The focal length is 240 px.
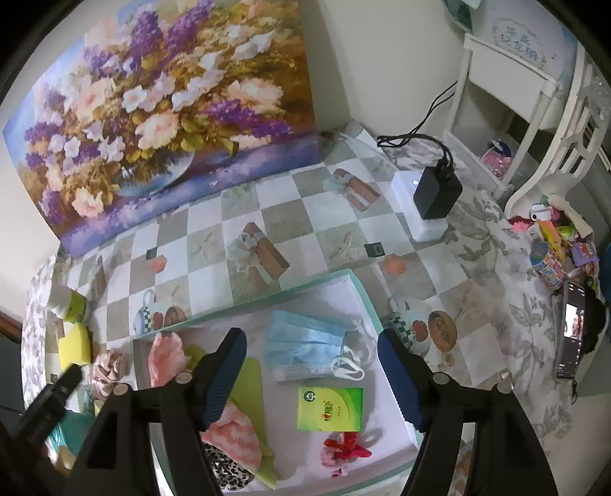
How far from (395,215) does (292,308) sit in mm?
202

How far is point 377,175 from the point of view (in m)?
0.364

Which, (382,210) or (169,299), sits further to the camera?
(382,210)

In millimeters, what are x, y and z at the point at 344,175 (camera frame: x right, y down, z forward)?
(58, -154, 365)

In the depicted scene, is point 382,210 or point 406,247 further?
point 382,210

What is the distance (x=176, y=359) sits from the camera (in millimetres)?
215

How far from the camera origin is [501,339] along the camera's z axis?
0.232 metres

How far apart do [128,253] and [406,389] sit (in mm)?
453

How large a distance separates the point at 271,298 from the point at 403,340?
160mm

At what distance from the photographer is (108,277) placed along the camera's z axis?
0.315m

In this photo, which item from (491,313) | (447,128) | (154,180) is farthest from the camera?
(447,128)

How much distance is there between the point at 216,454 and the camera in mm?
176

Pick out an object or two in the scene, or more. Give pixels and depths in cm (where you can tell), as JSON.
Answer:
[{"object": "green tissue pack", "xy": [329, 408], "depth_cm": 19.8}, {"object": "yellow-green cloth", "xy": [249, 385], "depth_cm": 23.3}, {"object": "black charger", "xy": [432, 198], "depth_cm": 25.1}, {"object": "phone", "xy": [570, 335]}, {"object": "blue face mask", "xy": [305, 349], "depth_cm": 22.9}, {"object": "pink fluffy cloth", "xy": [166, 356], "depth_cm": 21.3}]

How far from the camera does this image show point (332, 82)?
34.2 cm

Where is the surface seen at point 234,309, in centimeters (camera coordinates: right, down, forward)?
(-8.5, 4.6, 25.2)

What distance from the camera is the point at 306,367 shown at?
22.7cm

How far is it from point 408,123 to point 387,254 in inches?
13.93

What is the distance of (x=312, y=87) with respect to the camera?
1.133ft
